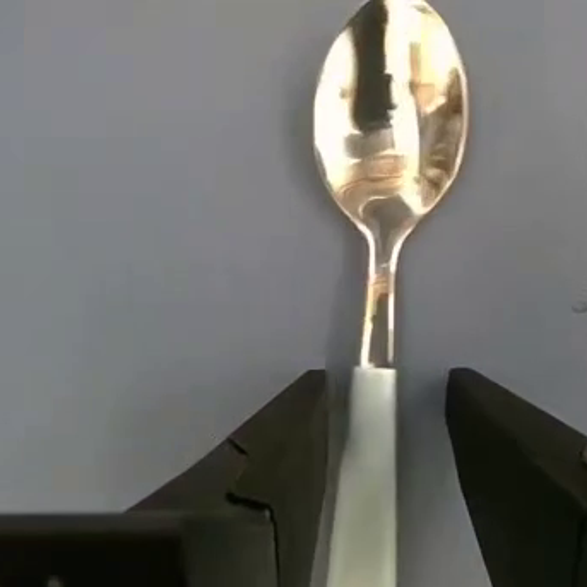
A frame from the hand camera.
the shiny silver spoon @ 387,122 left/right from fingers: 0.3 centimeters to the left
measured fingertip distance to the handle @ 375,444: 1.0 centimeters
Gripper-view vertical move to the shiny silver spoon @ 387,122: up
